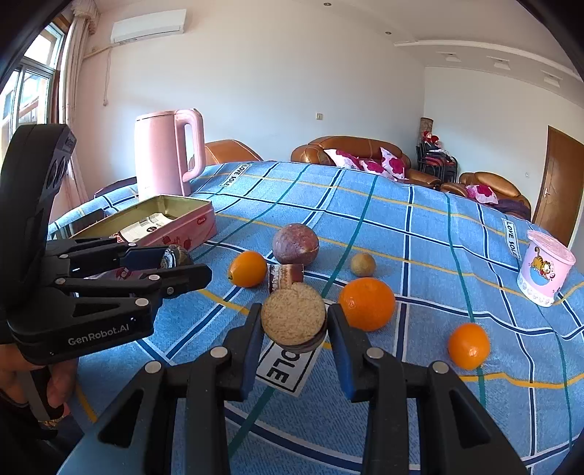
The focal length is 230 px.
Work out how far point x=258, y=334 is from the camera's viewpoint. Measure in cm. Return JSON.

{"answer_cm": 9.8}

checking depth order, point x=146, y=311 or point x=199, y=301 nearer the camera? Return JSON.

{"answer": "point x=146, y=311"}

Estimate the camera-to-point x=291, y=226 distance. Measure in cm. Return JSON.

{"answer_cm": 23.3}

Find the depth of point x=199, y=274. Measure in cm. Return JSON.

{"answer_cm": 14.5}

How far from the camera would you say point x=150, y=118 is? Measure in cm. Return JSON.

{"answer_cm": 34.2}

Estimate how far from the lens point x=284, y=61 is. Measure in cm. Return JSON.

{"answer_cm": 193.8}

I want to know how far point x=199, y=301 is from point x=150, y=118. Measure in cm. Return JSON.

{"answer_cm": 42.6}

